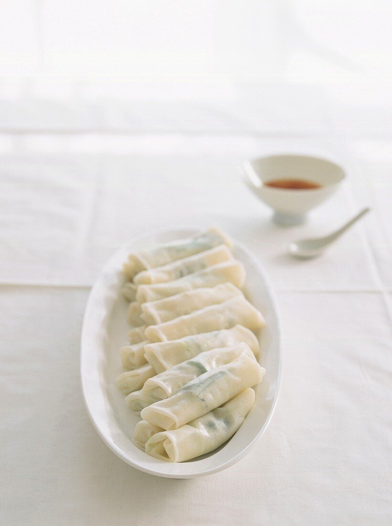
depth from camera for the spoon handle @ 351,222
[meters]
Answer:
The spoon handle @ 351,222 sits about 1.029m away.
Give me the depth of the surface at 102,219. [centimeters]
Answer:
It's 106.8cm away.
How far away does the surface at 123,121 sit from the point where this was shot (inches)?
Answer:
Around 49.6in.
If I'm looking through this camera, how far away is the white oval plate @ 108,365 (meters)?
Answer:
Depth: 0.830m.
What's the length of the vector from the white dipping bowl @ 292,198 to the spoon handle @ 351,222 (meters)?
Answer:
Roughly 0.075m in a straight line.
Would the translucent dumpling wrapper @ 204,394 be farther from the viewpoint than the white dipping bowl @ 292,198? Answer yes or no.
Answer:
No.
